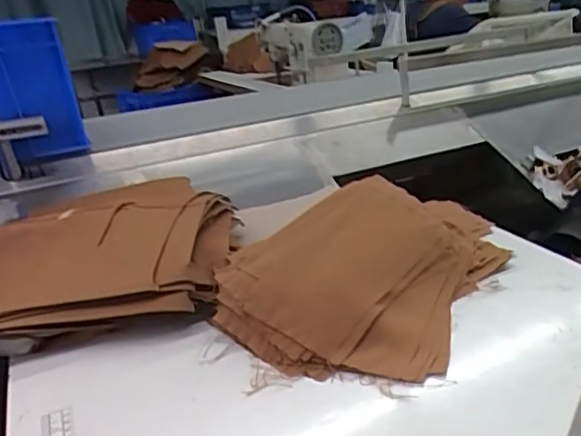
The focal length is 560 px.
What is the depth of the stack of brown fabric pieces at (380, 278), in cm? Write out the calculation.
Edges: (217, 272), (498, 270)
True span ≈ 28.5 cm
Apparent span = √((498 - 217)² + (272 - 270)²) = 281 px
Depth = focal length · true span / apparent span = 560 · 28.5 / 281 = 56.8 cm
